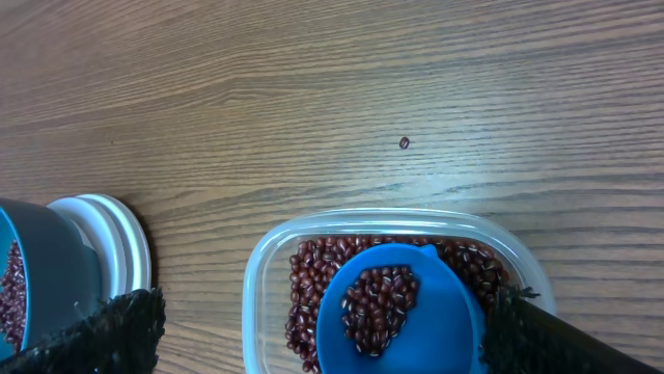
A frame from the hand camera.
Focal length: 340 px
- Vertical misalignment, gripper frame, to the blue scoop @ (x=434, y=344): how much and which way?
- Down 9.3 centimetres
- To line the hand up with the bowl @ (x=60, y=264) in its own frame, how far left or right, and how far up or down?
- Left 20.1 centimetres, down 8.5 centimetres
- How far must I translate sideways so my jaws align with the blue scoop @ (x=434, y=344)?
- Right 6.0 centimetres
